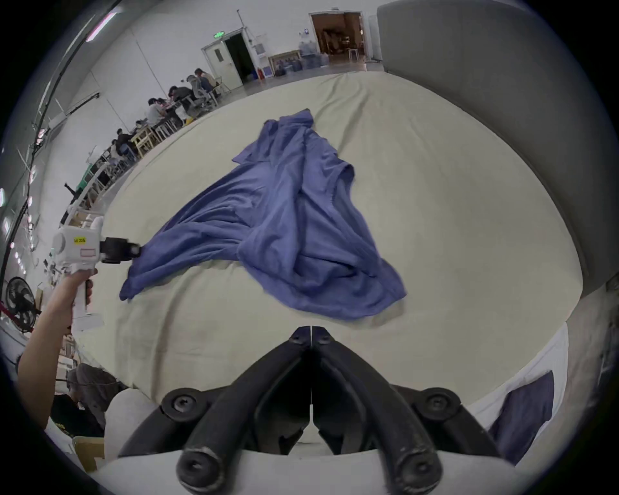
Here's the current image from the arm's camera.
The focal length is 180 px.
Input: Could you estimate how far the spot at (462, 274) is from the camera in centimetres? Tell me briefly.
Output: The spot at (462, 274) lies at roughly 17.8 cm from the camera.
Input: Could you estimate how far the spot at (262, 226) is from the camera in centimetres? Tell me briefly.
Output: The spot at (262, 226) lies at roughly 25.3 cm from the camera.
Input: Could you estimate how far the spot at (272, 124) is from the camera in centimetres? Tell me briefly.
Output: The spot at (272, 124) lies at roughly 39.5 cm from the camera.
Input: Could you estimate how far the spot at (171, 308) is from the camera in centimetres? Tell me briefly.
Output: The spot at (171, 308) lies at roughly 23.8 cm from the camera.
